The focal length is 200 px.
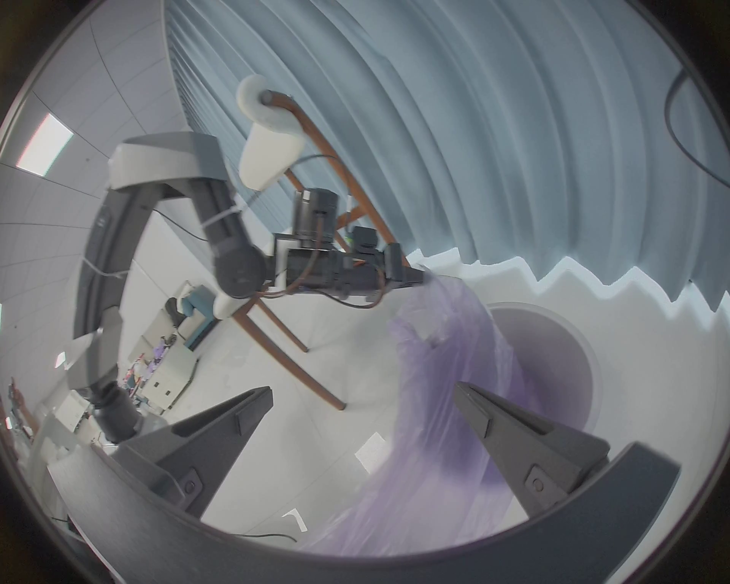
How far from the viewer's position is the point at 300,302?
4.316ft

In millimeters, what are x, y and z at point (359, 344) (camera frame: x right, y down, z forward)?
(-18, 179, 702)

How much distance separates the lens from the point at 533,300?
433mm

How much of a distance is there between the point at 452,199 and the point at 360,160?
37.2 centimetres

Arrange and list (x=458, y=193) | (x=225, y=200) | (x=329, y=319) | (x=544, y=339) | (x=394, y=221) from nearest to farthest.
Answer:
(x=225, y=200) < (x=544, y=339) < (x=458, y=193) < (x=394, y=221) < (x=329, y=319)

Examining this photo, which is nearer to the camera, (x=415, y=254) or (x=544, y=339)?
(x=544, y=339)

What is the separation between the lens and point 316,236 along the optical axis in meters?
0.219

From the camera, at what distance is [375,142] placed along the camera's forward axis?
537mm

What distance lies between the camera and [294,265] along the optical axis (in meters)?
0.210

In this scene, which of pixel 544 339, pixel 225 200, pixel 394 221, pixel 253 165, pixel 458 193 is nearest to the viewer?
pixel 225 200

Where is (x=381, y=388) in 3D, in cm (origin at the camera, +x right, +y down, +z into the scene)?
(4.9, 26.2, 52.0)

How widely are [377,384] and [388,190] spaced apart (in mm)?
674

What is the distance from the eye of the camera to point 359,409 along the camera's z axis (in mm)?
503

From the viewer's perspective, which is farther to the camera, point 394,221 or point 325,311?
point 325,311

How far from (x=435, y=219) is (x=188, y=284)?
11.919 ft

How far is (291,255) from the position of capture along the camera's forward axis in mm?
211

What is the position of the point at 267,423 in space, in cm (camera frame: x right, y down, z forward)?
(-37.8, 50.4, 63.7)

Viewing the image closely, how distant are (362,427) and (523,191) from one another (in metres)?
0.689

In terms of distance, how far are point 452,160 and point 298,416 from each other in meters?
0.900

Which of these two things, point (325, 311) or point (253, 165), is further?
point (325, 311)

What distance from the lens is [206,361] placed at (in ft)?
5.503

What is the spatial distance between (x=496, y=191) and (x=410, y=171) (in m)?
0.275

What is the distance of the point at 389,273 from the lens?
0.229 metres
